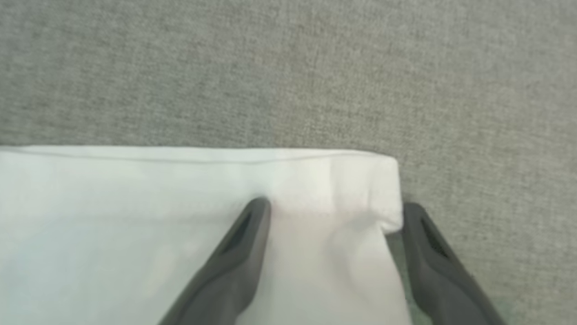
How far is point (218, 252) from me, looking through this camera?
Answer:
approx. 8.5 cm
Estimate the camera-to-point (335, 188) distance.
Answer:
approx. 10.8 cm
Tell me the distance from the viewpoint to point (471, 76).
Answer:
approx. 12.0 cm
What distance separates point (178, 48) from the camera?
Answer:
approx. 11.3 cm
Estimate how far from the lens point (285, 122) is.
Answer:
approx. 11.2 cm
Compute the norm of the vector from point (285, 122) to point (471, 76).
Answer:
approx. 7.2 cm
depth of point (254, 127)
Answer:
approx. 11.1 cm
